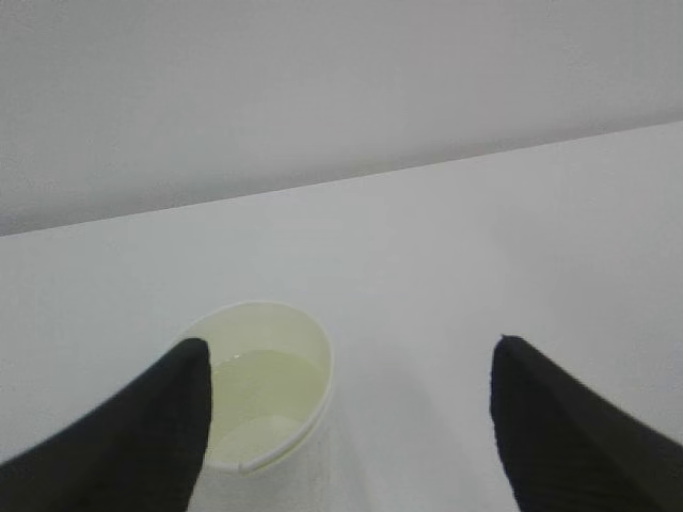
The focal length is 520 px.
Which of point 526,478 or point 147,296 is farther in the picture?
point 147,296

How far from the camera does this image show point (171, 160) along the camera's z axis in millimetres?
461

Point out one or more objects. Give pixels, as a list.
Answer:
- little clear water (257, 390)

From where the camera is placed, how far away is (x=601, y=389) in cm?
26.9

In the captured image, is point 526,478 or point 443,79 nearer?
point 526,478

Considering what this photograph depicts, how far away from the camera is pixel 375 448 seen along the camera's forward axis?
0.814 ft

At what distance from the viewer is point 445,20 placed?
44.1 centimetres

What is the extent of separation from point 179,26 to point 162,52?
25 mm

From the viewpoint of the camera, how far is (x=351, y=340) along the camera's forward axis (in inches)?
12.14

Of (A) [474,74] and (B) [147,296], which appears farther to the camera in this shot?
(A) [474,74]

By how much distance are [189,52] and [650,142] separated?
1.415 feet

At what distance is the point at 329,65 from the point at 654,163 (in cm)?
30.2

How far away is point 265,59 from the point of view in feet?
1.39

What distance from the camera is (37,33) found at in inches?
14.63

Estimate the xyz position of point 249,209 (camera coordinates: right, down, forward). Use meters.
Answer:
(-0.078, -0.025, 0.444)

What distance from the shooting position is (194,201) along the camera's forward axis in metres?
0.49

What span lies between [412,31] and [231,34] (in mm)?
149

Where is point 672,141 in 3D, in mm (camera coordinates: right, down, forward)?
(319, -94, 510)
